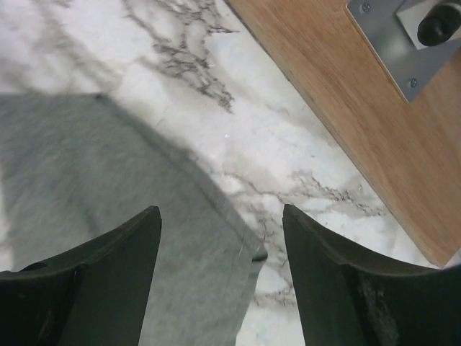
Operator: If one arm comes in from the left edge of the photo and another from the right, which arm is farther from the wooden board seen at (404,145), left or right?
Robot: Left.
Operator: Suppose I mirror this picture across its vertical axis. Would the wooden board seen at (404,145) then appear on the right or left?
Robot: Left.
